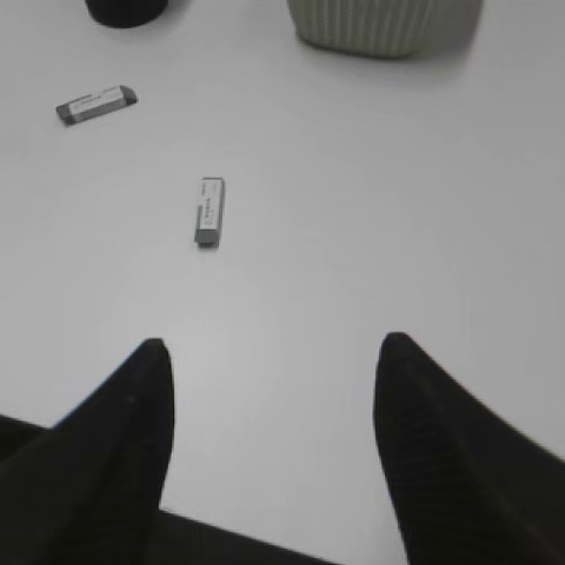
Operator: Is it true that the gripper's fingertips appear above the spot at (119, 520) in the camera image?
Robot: yes
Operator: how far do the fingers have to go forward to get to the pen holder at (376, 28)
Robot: 0.404 meters
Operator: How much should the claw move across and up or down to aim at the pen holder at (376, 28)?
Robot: 0.088 meters right; 0.050 meters up
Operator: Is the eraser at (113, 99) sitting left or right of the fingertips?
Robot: left
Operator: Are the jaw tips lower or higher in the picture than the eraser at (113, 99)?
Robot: lower
